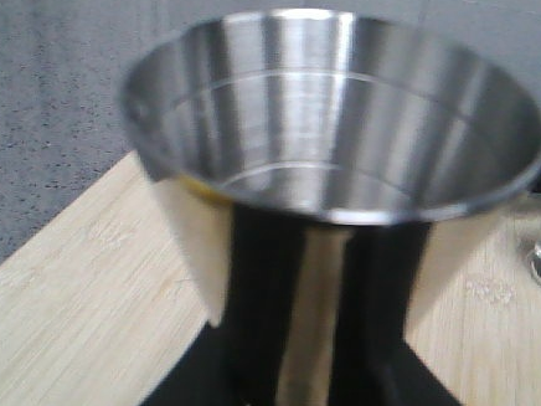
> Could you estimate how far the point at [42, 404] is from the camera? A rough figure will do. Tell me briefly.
Around 8 inches.
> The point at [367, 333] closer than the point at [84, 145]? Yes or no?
yes
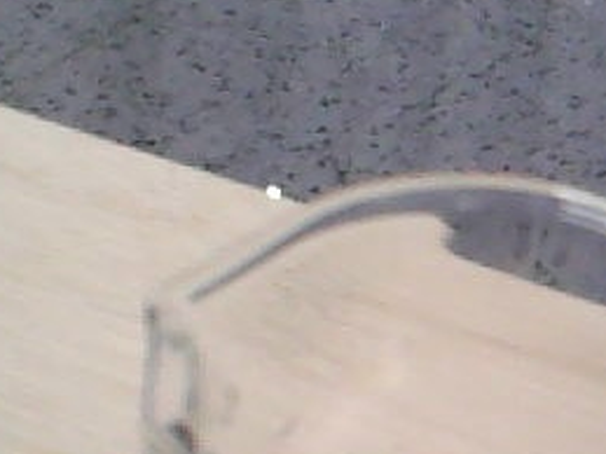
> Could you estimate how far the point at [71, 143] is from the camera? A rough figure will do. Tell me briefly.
Around 8 inches.
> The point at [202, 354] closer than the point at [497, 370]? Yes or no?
yes
